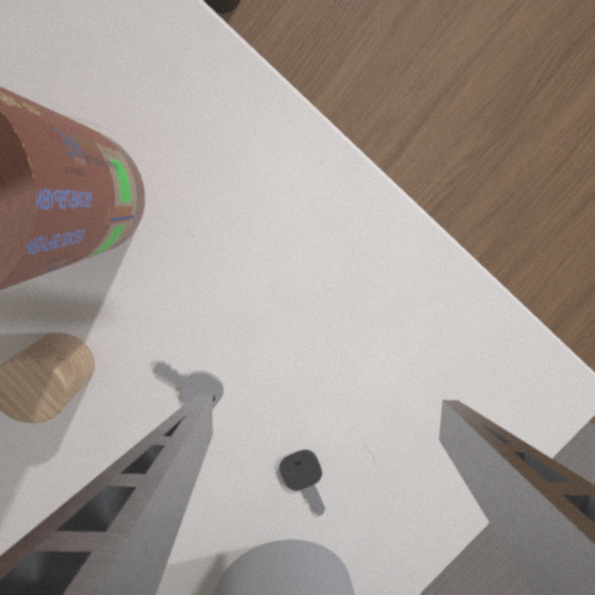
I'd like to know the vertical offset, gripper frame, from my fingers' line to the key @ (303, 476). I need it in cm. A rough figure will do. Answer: 9 down
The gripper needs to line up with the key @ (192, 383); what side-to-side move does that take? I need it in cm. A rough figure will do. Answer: 6 to the left
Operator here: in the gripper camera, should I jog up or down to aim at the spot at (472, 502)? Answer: down
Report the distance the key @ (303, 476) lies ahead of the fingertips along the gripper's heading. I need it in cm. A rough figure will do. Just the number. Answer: 11
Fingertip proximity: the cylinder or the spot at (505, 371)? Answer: cylinder
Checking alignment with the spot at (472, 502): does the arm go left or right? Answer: right
